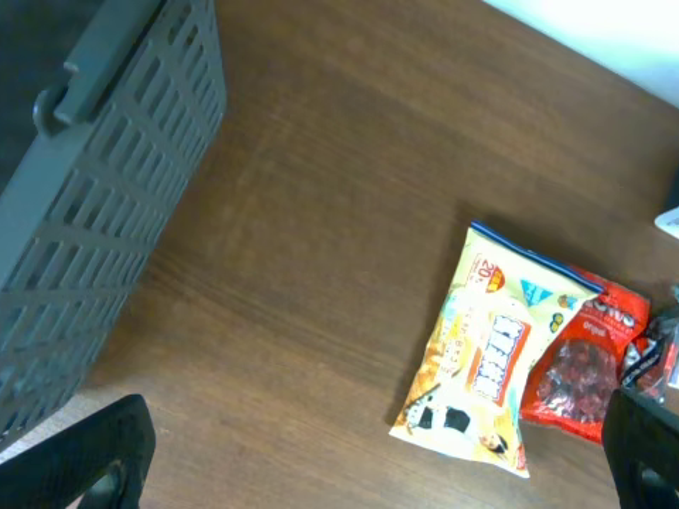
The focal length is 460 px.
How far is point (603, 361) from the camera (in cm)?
45.3
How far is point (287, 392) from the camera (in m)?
0.442
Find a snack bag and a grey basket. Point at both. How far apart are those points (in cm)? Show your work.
Snack bag: pixel (517, 296), depth ~ 43.2 cm
Grey basket: pixel (38, 256), depth ~ 22.3 cm
Difference in the image plane ~ 29.7 cm
Depth difference = 43.2 - 22.3 = 20.9 cm
Total distance = sqrt(difference in the image plane**2 + depth difference**2) = sqrt(29.7**2 + 20.9**2) = 36.3 cm
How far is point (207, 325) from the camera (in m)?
0.438
